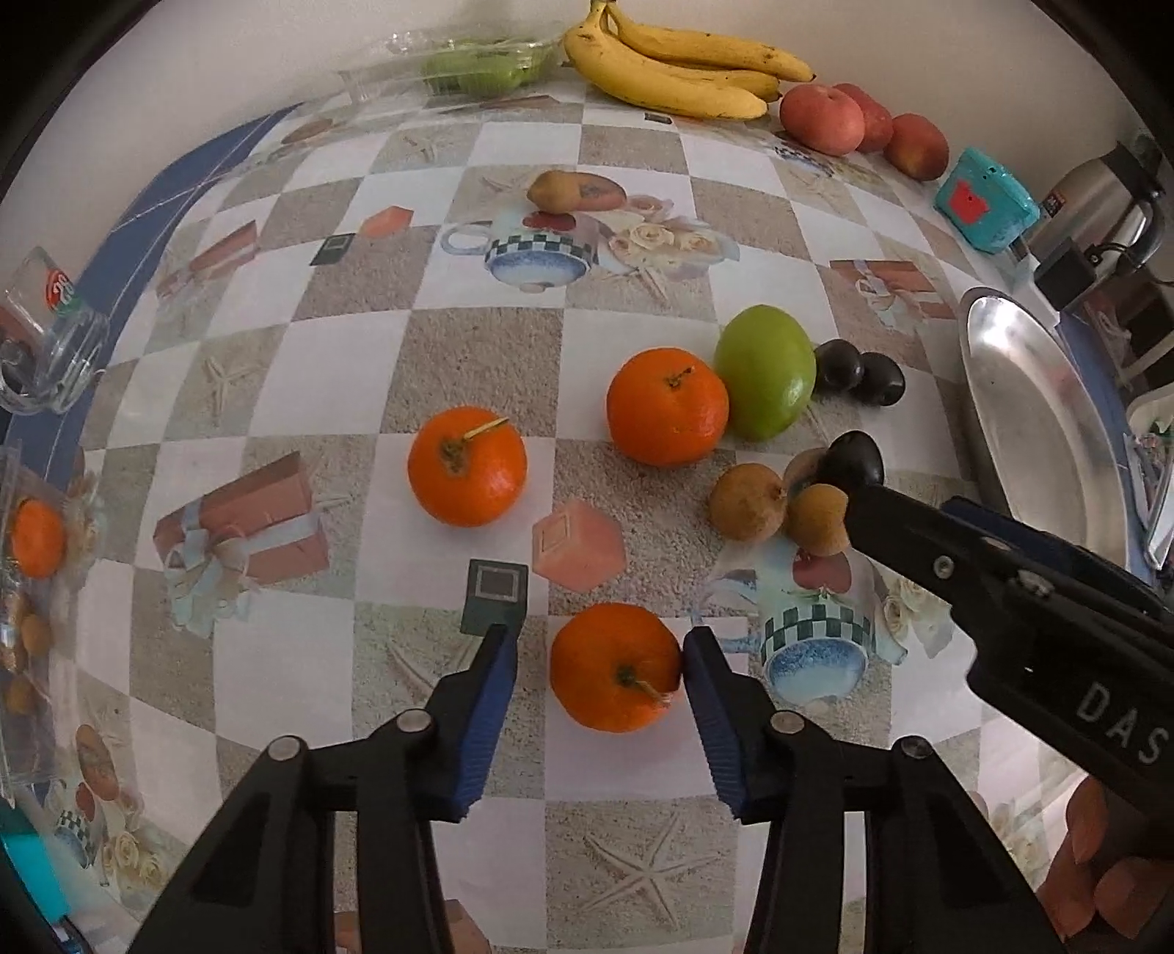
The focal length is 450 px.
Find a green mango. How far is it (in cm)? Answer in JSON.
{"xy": [764, 359], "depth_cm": 13.7}
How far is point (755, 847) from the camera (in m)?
0.120
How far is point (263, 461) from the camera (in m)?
0.144
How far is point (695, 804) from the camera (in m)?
0.125
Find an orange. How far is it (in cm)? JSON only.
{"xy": [666, 398], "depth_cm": 12.9}
